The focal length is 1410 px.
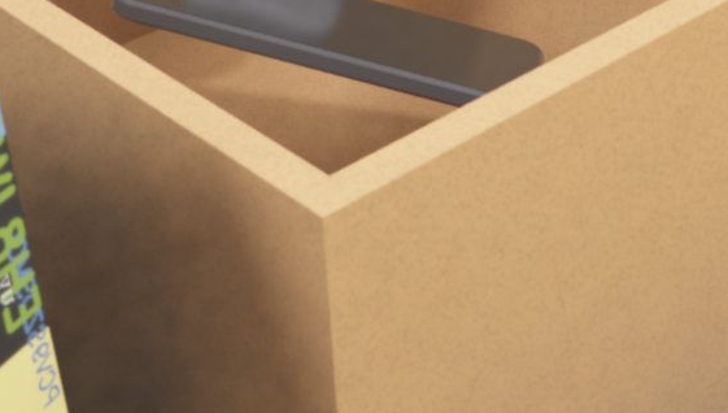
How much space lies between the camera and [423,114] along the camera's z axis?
64.4 cm

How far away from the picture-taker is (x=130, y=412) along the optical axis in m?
0.43

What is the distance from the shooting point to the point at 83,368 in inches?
17.76

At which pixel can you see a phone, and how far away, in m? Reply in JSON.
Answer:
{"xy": [322, 29], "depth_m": 0.515}

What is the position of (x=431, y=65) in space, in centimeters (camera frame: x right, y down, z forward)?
(2.4, -5.0, 50.5)

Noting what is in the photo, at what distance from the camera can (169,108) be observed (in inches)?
13.16

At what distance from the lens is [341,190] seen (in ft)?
1.00

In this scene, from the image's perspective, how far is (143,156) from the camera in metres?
0.35

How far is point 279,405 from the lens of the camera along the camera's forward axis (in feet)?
1.15

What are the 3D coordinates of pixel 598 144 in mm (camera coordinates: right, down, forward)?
(59, -16, 355)

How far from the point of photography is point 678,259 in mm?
408

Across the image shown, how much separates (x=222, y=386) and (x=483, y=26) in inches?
11.61
